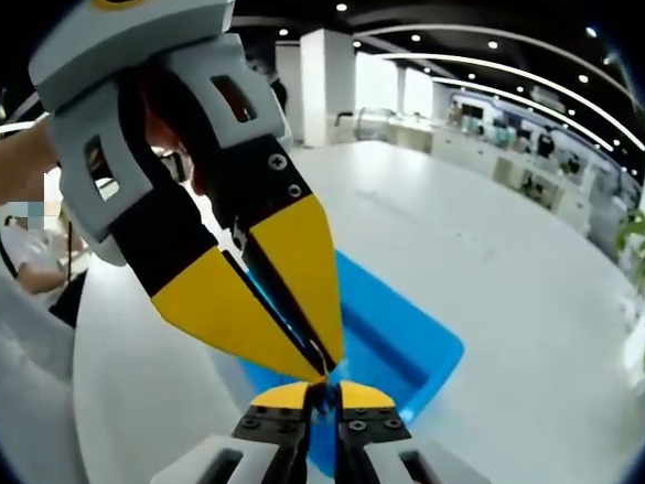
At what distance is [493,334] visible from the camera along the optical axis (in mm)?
192

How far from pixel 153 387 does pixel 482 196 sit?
765 mm

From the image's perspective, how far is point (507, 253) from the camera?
1.041ft

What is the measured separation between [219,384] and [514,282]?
0.395 meters

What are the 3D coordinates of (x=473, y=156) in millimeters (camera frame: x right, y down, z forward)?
(1522, -920, 1906)

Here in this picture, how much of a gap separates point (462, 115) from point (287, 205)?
5025 mm

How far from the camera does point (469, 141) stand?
6.246 ft

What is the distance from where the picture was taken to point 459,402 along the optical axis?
0.455 ft

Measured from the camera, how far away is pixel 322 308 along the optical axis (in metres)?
0.070

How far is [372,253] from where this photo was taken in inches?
12.45

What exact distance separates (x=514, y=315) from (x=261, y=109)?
1.067ft

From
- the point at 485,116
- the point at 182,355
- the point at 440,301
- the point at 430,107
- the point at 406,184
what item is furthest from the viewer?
the point at 430,107

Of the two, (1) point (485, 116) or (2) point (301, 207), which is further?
(1) point (485, 116)

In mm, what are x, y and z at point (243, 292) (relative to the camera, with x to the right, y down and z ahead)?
(-22, 14, 62)

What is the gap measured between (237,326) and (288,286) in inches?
0.75

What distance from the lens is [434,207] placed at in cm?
44.5

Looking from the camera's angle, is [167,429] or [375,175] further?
[375,175]

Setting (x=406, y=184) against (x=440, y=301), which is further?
(x=406, y=184)

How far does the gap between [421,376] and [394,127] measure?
297.3 centimetres

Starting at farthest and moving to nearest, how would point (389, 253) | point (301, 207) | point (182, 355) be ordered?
point (389, 253)
point (182, 355)
point (301, 207)

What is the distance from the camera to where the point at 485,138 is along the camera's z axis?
3.198m

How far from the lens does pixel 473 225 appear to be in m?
0.391

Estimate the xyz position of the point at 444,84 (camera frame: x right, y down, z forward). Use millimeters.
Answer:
(2542, -3432, 3610)
